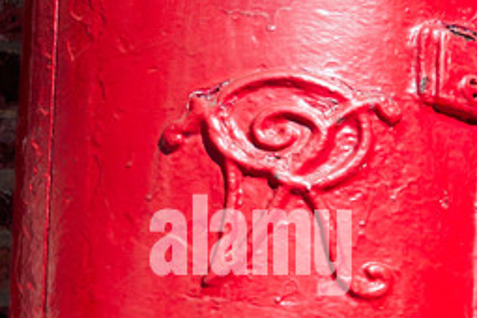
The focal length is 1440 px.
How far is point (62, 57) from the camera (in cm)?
135.0
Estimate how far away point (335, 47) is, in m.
1.28
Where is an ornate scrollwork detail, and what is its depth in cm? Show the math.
Location: (289, 143)
Opposite edges: (197, 92), (391, 272)
Size in pixels = √((391 - 197)² + (272 - 92)²) = 265 px
Actual size ≈ 23.4 cm
Depth = focal length · actual size / size in pixels = 1440 · 23.4 / 265 = 127.2 cm
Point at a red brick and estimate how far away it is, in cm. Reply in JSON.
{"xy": [2, 14], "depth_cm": 174.2}
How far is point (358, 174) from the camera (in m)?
1.28
